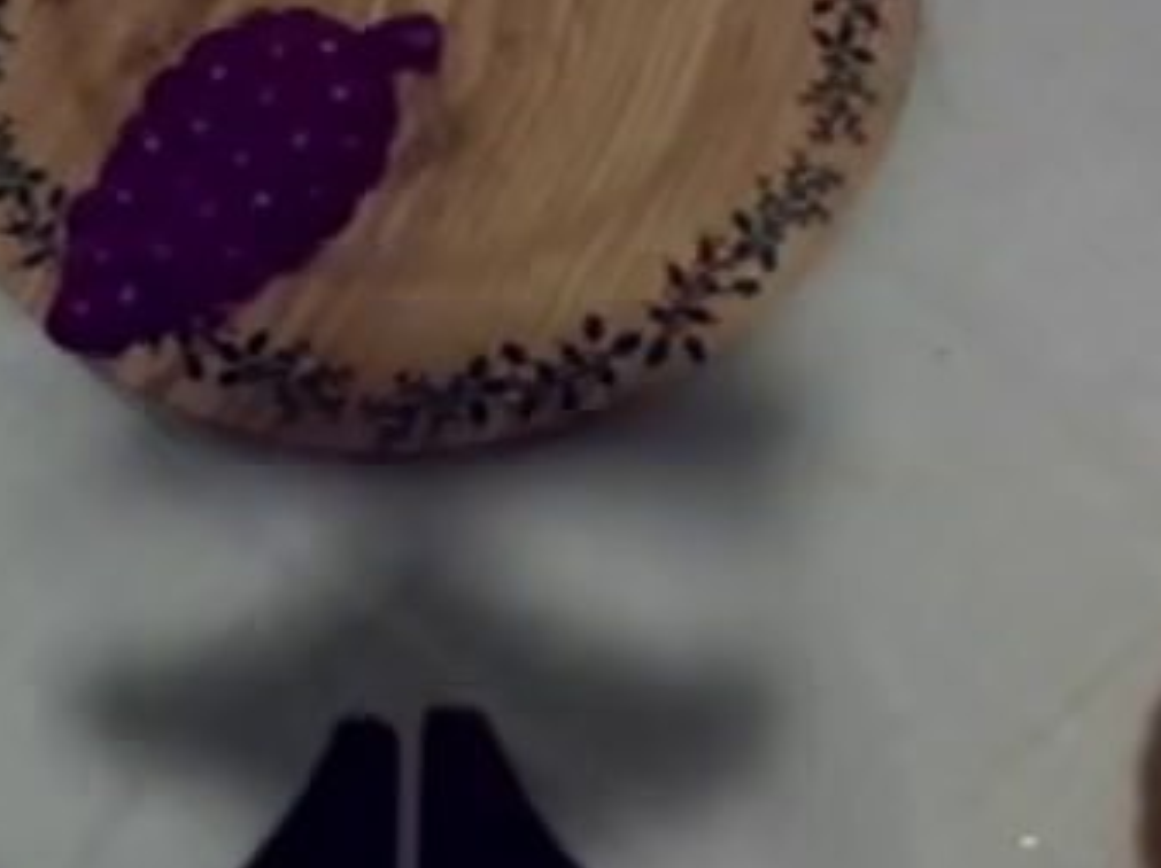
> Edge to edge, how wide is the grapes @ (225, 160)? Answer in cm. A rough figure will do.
Approximately 6 centimeters.
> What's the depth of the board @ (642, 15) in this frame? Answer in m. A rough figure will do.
That's 0.37 meters.
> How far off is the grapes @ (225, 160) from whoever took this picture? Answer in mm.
Maybe 333 millimeters.
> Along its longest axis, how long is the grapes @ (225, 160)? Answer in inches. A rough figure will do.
It's 4 inches long.
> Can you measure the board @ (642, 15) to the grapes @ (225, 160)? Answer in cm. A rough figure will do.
approx 13 centimeters
